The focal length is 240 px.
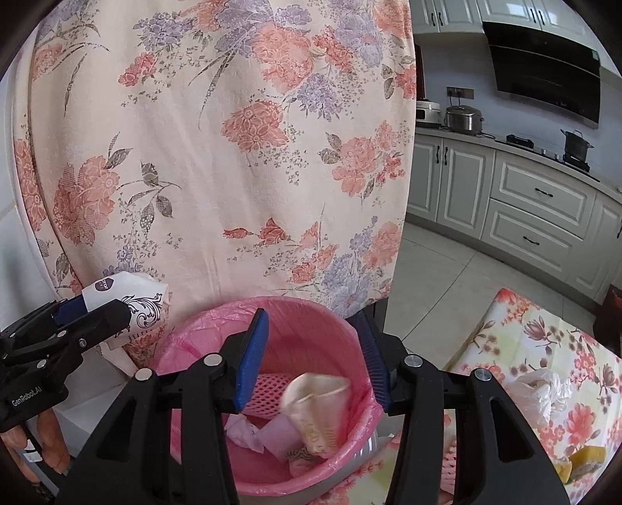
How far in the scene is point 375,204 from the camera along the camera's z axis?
1.564 ft

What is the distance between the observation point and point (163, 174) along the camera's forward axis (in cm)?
23.2

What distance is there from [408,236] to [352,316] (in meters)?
1.298

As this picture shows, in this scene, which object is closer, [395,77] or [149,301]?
[149,301]

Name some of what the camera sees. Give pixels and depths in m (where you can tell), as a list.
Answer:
- floral table (544, 350)
- crumpled plastic bag (544, 392)
- floral curtain (233, 155): 0.275 m
- cream paper bag (317, 412)
- yellow sponge (587, 457)

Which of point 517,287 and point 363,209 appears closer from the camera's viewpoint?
point 363,209

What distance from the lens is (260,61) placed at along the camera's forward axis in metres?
0.217

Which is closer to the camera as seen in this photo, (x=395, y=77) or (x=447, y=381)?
(x=447, y=381)

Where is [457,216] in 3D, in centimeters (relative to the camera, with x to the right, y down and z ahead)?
(101.7, -28.4, 145.0)

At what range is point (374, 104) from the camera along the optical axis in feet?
1.195

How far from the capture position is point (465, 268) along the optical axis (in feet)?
4.289

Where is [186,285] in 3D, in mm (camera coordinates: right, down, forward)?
(-177, 41, 305)

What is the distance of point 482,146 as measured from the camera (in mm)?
1082

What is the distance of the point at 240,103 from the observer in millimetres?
242

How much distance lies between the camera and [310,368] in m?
0.343

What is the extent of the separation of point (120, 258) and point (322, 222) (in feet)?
1.014

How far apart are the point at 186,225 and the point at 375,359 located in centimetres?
28.0

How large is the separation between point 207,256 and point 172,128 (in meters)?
0.179
